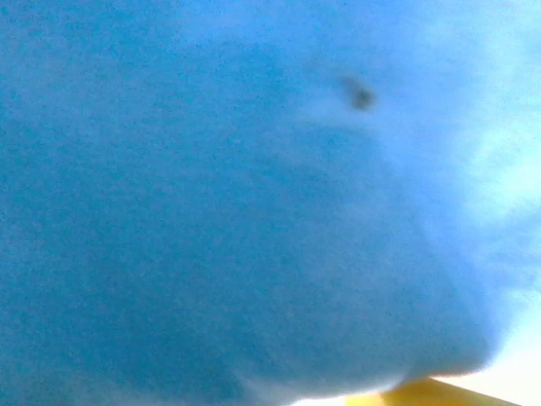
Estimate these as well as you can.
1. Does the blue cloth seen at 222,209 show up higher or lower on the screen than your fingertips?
higher
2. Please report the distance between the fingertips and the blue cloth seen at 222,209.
about 48 millimeters
